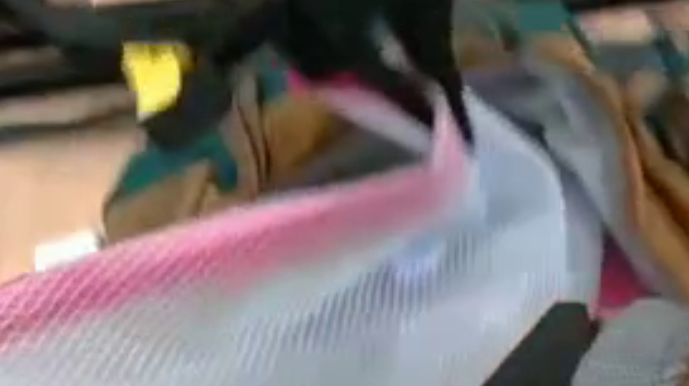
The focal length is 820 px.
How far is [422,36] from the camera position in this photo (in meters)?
0.321

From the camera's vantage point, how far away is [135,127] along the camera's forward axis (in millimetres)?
622

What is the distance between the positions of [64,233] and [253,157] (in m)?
0.135

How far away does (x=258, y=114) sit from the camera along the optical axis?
54.7 centimetres

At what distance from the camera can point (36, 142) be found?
2.041 ft

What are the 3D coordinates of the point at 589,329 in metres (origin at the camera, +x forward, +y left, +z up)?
(0.091, -0.028, -0.016)

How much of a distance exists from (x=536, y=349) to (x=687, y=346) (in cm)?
1.6

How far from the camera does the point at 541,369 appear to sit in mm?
81

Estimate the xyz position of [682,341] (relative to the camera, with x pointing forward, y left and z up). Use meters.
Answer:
(0.085, -0.037, -0.016)

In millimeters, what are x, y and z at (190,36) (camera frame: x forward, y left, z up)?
(292, 50, 53)

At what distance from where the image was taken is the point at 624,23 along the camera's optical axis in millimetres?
646

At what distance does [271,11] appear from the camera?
0.290 meters

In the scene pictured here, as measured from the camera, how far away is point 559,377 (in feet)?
0.257

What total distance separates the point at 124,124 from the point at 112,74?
0.161ft

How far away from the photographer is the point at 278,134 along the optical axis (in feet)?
1.746
